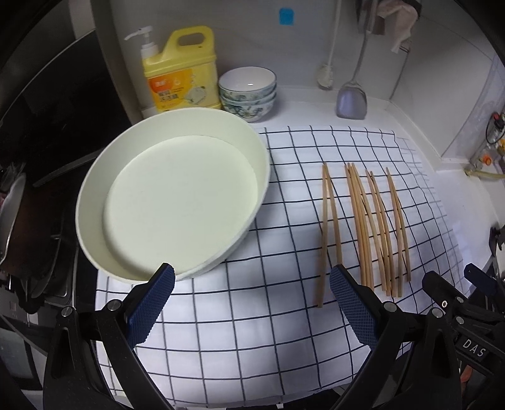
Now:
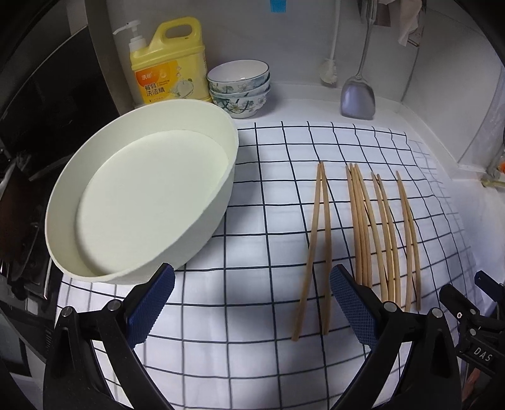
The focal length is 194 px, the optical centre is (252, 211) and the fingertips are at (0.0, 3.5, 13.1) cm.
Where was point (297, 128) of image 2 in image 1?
[302, 132]
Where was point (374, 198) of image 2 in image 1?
[368, 192]
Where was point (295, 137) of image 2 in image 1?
[301, 141]
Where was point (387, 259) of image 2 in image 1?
[382, 241]
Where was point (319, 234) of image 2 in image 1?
[329, 224]
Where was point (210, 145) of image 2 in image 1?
[230, 150]
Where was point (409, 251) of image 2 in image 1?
[398, 233]
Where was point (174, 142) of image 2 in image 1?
[194, 147]
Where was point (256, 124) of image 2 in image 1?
[266, 129]
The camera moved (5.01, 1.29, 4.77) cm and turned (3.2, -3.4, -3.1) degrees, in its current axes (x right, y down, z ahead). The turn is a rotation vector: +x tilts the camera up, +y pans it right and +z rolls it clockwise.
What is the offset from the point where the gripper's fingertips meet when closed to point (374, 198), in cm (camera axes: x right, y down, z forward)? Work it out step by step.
Match in image 1: (368, 192)
Lens distortion: large, but it has little effect on this depth
Without the rotation = (368, 192) rotated by (-3.2, 3.4, 3.1) degrees = (384, 209)
Parallax in y = 209 − 198 = 11 px
Pixels from centre = 209 − 211 = -2 px
Depth = (focal length × move down − pixels from centre × move ahead) / parallax = (194 × 1.29 − (-2) × 4.77) / 11 = (250.26 − (-9.54)) / 11 = 259.8 / 11 = 23.6 cm
Right of the camera ≈ 17.2 cm
Down from the camera ≈ -1.8 cm
Offset = (right, down, depth) − fingertips = (17.2, -1.8, 23.6) − (0.0, 3.5, 13.1) = (17.2, -5.3, 10.5) cm
Between the fingers? no
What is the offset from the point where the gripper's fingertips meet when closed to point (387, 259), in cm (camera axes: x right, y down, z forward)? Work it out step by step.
Match in image 1: (382, 241)
Lens distortion: too large to triangulate
Depth by eye ≈ 19.3 cm
Right of the camera ≈ 16.8 cm
Down from the camera ≈ 6.1 cm
Offset = (right, down, depth) − fingertips = (16.8, 6.1, 19.3) − (0.0, 3.5, 13.1) = (16.8, 2.6, 6.2) cm
Between the fingers? no
